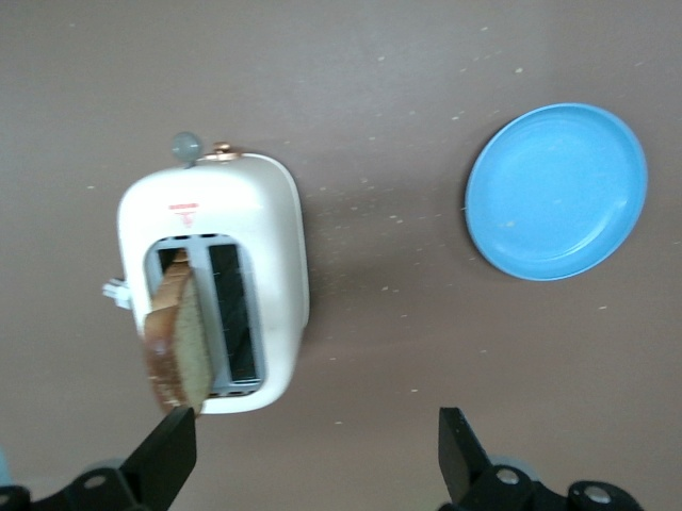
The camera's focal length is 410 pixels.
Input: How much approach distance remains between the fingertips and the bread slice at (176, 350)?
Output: It's 11.7 centimetres.
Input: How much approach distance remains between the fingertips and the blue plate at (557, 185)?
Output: It's 31.9 centimetres.
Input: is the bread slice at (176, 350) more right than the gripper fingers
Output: No
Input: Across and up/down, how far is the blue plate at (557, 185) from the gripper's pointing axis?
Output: Move the gripper 25.4 centimetres right and 12.0 centimetres up.
